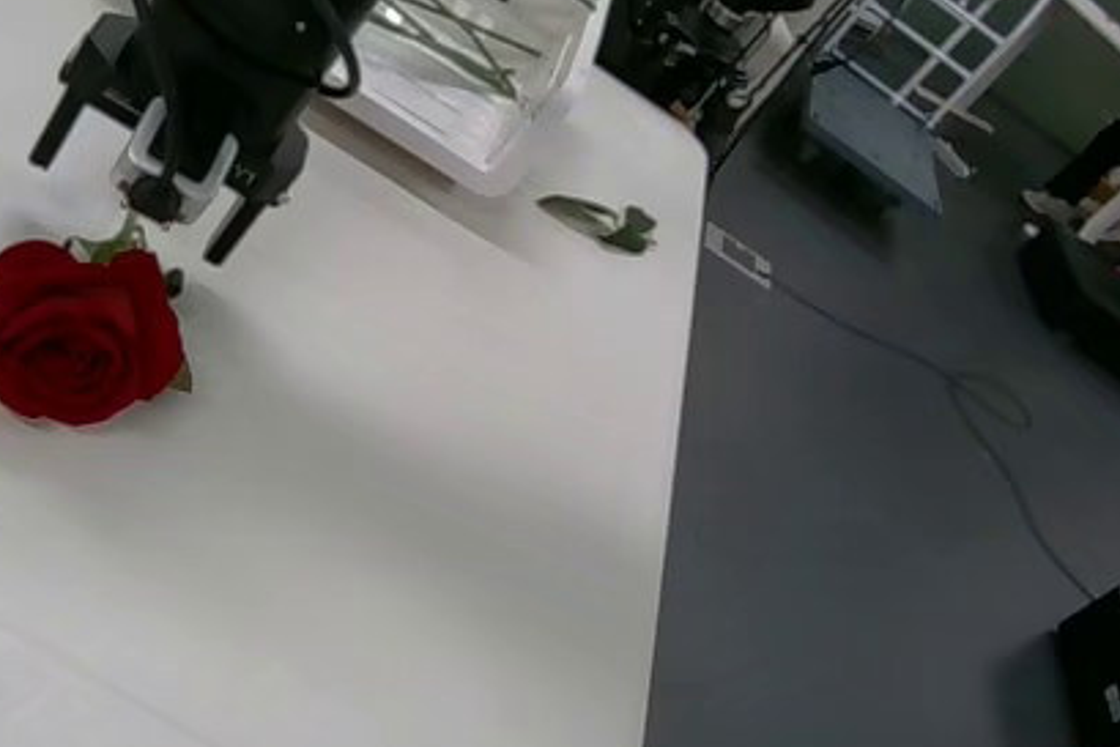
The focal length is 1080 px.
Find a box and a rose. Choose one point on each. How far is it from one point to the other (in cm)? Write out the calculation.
Box: at (472, 75), depth ≈ 94.2 cm
Rose: at (80, 332), depth ≈ 46.7 cm
Offset across the image ≈ 27.2 cm
Depth offset = 94.2 - 46.7 = 47.5 cm
Distance = sqrt(offset across the image^2 + depth offset^2) = sqrt(27.2^2 + 47.5^2) = 54.7 cm
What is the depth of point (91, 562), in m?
0.45
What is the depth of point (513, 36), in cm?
97.6
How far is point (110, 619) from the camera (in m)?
0.44
